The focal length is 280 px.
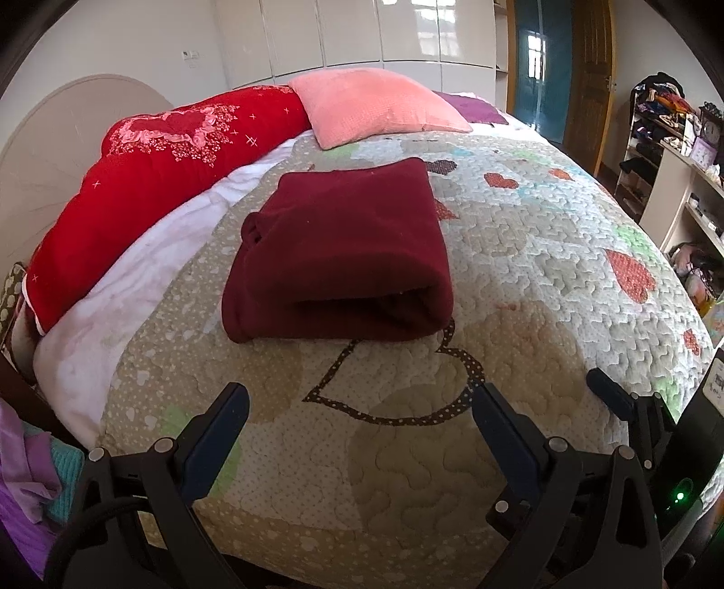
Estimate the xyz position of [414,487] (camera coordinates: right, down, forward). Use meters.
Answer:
(0.034, 0.115, 0.147)

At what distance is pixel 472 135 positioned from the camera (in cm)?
57.4

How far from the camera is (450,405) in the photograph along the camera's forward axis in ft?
0.576

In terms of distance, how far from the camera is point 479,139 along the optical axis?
55.0 centimetres

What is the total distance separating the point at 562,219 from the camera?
1.010 feet

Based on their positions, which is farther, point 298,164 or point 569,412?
point 298,164

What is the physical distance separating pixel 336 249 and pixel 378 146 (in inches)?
18.32

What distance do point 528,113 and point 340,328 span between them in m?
3.339

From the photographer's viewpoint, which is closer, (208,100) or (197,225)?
(197,225)

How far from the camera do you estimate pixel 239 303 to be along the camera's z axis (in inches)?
8.46

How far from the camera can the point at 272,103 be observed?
582 millimetres

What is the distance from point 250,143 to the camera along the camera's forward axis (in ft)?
1.751

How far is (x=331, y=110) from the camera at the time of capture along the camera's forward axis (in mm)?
523

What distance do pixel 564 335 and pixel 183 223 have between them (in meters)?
0.548

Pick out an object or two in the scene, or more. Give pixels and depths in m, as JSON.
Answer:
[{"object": "quilted bed", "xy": [521, 281], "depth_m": 0.240}, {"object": "pink pillow", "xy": [376, 104], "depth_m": 0.518}, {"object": "dark red folded garment", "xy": [344, 254], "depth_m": 0.167}]

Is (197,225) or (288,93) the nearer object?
(197,225)

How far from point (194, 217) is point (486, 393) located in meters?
0.486

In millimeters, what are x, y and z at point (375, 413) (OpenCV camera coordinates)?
(10, 74, 180)
